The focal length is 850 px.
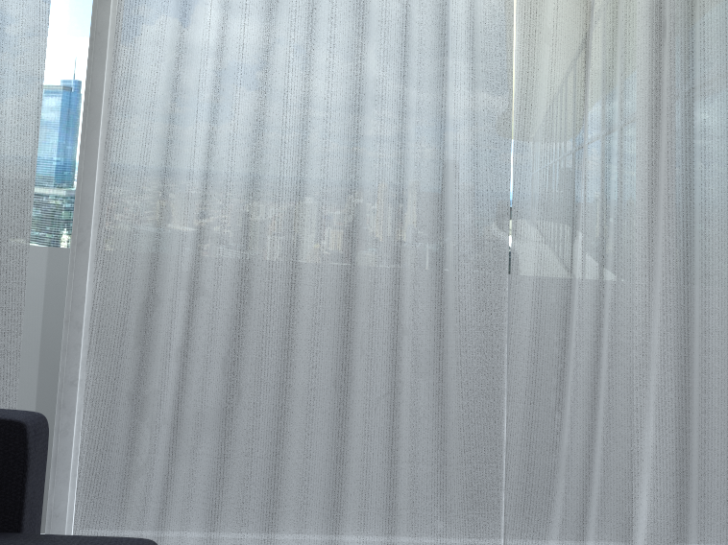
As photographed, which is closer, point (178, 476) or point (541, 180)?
point (178, 476)

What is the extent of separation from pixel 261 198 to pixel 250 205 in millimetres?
40

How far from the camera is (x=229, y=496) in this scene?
220 centimetres

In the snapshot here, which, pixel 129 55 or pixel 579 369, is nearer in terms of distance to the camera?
pixel 129 55

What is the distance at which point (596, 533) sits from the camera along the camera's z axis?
2.38 m

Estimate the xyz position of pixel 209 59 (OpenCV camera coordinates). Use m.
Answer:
(-0.42, -0.59, 2.30)

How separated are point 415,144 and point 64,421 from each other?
1.22 meters

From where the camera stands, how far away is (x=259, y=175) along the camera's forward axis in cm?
224

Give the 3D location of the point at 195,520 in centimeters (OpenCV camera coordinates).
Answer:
(-43, 64, 220)

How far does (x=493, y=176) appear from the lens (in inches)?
93.4

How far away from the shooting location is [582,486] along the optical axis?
7.67 ft

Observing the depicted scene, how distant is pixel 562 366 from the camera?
2.32m

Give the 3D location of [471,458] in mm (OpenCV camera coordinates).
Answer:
(287, 499, 2319)

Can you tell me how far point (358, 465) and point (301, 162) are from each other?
32.5 inches

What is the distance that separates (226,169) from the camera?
2.30 metres

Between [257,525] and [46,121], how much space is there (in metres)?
1.25

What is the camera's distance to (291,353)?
2.24 metres

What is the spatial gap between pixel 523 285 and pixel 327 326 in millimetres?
560

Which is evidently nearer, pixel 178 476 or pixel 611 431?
pixel 178 476

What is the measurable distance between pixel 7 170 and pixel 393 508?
1357 millimetres

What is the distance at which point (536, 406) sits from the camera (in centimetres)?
236
